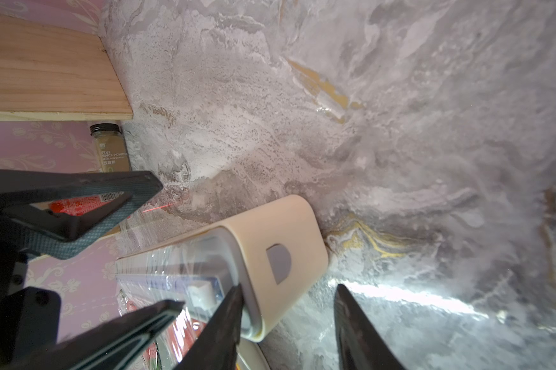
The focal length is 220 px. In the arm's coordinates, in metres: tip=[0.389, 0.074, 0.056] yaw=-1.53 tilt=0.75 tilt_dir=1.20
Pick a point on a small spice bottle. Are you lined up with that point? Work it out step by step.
Small spice bottle: at (110, 144)
Spot straight below the gripper: (338, 253)
Error right in the image ≈ -0.441 m
Error up in the image ≈ 0.045 m
Image right, in the arm's axes = (cos(yaw), sin(yaw)) = (cos(-1.53), sin(-1.53)) = (0.041, -0.999)
Image up, in the arm's axes = (-sin(yaw), cos(yaw)) = (0.999, 0.041)
Move = error right × image right + error up × image up = -0.441 × (0.041, -0.999) + 0.045 × (0.999, 0.041) = (0.027, 0.442) m
Goal = tip + move = (0.389, 0.074) + (0.027, 0.442) = (0.416, 0.516) m
Distance to move = √(0.027² + 0.442²) = 0.443 m
Lined up (within 0.02 m)? 0.443 ≥ 0.02, so no
